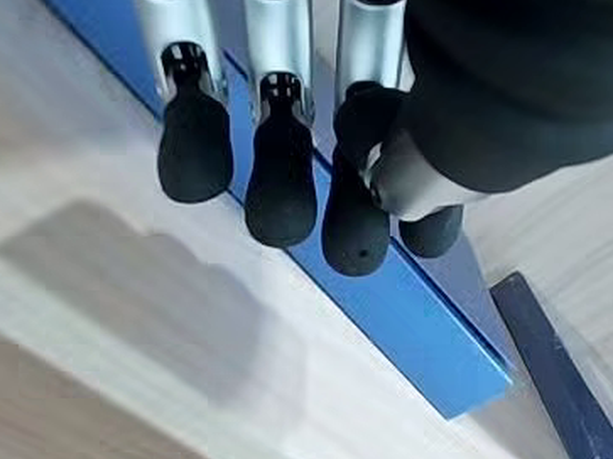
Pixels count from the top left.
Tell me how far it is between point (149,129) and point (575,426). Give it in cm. 35.6 centimetres
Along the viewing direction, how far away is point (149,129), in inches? 8.3 inches
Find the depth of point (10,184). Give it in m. 0.142 metres
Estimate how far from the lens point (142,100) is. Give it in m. 0.218 metres
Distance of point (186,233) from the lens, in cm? 18.6 centimetres
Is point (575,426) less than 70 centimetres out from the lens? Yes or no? yes
